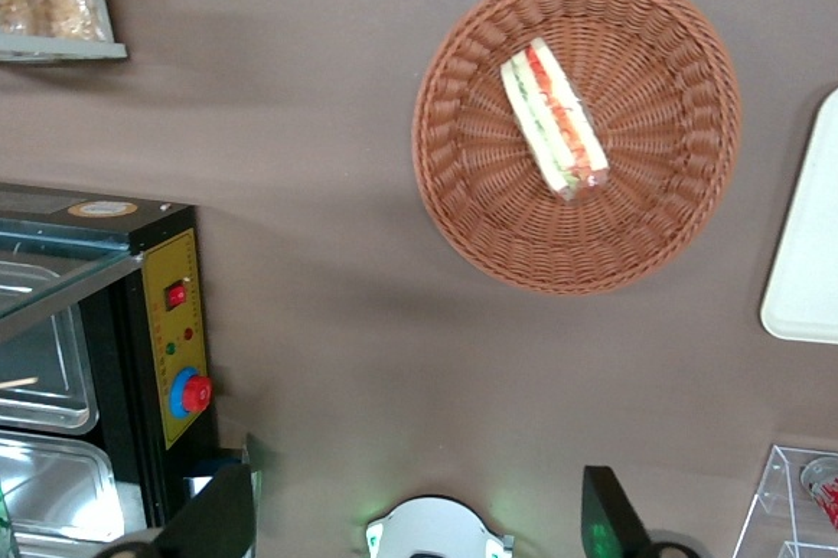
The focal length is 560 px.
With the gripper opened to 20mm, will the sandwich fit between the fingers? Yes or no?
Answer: no
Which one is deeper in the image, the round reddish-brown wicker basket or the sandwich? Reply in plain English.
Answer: The round reddish-brown wicker basket is deeper.
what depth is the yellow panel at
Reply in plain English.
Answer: That's 599mm.
